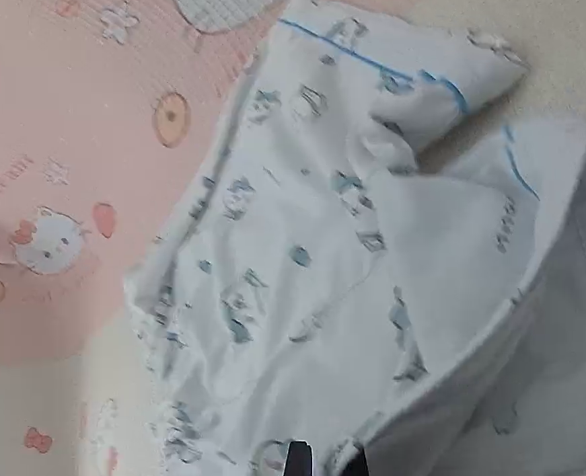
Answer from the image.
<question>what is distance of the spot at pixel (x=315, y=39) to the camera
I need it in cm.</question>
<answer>26.5 centimeters.</answer>
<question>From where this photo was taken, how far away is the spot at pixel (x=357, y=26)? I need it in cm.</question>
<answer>23.7 centimeters.</answer>
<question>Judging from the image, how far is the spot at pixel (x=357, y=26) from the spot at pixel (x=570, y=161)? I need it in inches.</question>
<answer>7.1 inches.</answer>
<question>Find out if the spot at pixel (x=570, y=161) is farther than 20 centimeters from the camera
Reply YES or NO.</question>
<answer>NO.</answer>
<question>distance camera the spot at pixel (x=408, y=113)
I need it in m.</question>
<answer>0.161 meters.</answer>
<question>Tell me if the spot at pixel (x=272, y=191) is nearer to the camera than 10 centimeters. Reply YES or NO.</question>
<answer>NO.</answer>
